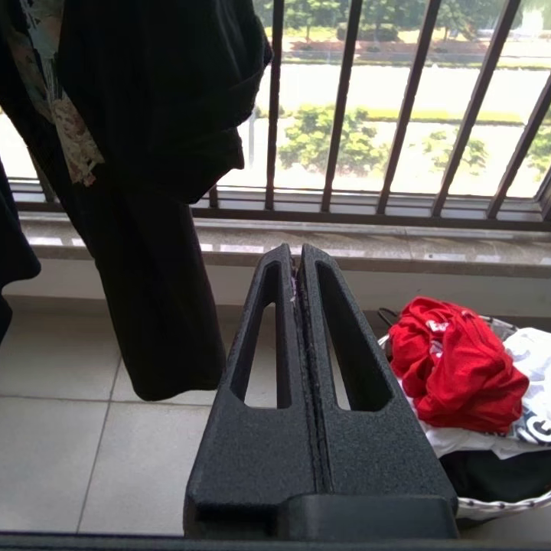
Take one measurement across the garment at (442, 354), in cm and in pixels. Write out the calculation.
Real size ≈ 22.4 cm
Endpoints: (408, 305), (496, 431)
Size in the image = √((496 - 408)² + (431 - 305)²) = 154 px
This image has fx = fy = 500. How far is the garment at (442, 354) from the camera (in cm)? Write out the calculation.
Depth = focal length × real size / size in the image = 500 × 22.4 / 154 = 72.7 cm
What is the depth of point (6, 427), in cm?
107.7
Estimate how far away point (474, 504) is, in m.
0.660
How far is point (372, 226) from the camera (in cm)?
125.3
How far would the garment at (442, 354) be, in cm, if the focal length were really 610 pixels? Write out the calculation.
Depth = focal length × real size / size in the image = 610 × 22.4 / 154 = 88.7 cm
